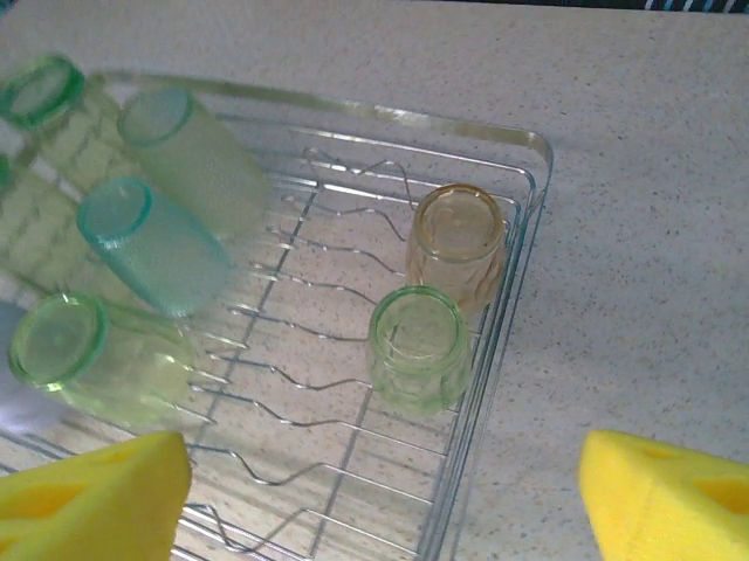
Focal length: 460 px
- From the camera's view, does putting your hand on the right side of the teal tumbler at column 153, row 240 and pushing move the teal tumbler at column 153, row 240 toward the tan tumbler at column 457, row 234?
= no
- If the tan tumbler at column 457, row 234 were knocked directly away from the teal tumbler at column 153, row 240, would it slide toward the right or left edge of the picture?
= right
